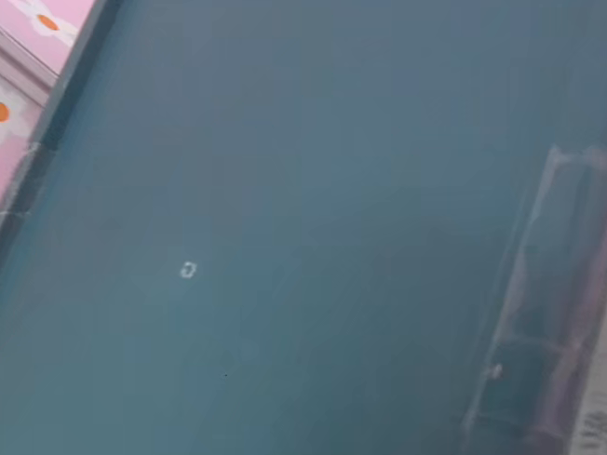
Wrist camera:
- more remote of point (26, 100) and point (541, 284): point (26, 100)
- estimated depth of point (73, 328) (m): 0.17
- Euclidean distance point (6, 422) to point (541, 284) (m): 0.14
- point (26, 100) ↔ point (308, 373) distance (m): 0.71
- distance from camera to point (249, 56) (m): 0.18
